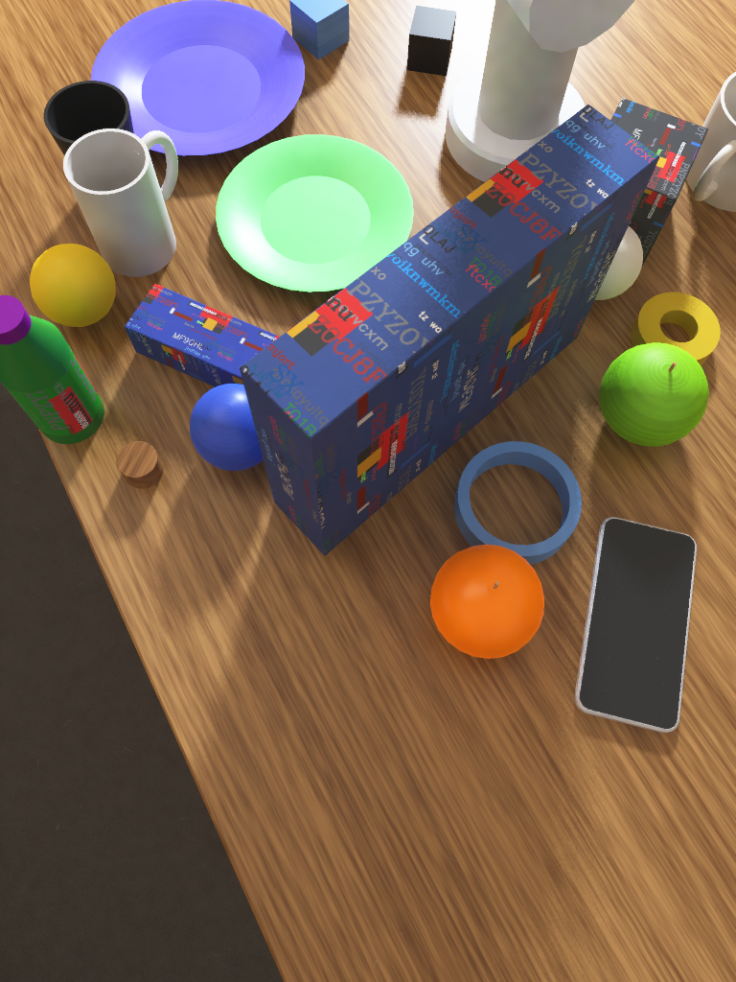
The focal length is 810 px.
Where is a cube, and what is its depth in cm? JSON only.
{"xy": [320, 25], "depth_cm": 77.8}
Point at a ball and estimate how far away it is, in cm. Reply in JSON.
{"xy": [225, 429], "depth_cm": 58.4}
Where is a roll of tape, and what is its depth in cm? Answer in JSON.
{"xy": [536, 462], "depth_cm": 63.2}
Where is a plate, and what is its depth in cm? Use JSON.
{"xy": [313, 212], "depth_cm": 73.3}
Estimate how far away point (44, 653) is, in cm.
124.6
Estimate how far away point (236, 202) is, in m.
0.73
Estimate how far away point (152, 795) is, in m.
1.17
